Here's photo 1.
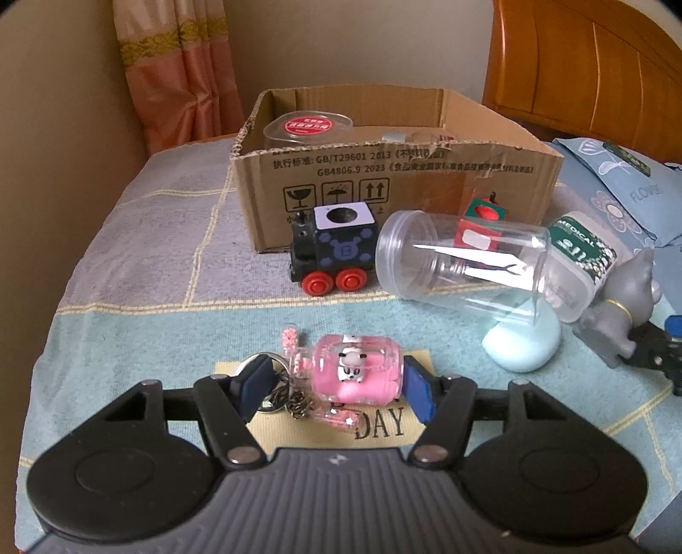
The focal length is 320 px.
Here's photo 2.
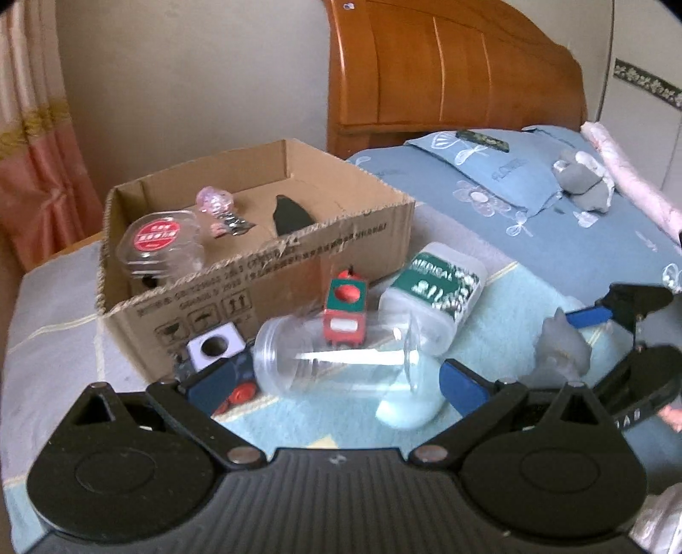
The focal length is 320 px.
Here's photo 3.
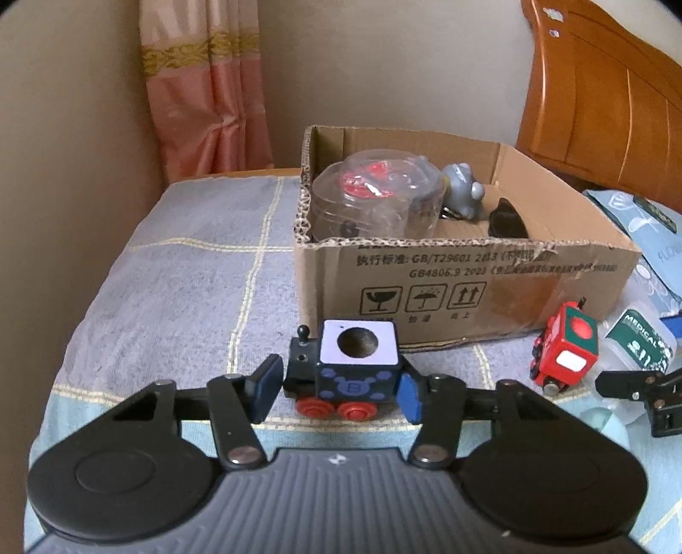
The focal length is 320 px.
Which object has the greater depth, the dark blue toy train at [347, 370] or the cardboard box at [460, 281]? The cardboard box.
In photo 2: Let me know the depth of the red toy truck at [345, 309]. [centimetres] 20.2 cm.
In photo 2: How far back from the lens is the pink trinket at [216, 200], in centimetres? 33.1 cm.
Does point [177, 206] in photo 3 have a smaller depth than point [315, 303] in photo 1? No.
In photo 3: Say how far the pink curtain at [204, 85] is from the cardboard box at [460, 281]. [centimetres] 55.7 cm.
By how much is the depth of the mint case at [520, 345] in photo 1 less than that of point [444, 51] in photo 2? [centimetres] 63.0 cm.
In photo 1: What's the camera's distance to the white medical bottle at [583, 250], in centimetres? 16.9 cm.
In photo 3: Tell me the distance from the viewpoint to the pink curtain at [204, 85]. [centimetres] 45.2 cm.
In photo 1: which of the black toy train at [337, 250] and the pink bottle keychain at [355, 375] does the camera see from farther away The black toy train.
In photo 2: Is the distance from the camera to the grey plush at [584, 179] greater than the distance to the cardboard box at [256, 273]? Yes.
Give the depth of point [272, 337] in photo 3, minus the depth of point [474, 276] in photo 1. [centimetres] 3.8 cm.
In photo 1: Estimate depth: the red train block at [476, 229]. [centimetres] 17.1 cm.
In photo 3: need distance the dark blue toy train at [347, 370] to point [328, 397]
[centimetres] 2.0 cm.
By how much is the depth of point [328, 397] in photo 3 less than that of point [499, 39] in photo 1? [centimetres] 41.7 cm.
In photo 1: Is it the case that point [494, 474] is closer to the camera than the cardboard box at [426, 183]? Yes.
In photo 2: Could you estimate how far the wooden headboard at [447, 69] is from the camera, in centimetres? 81.4 cm.
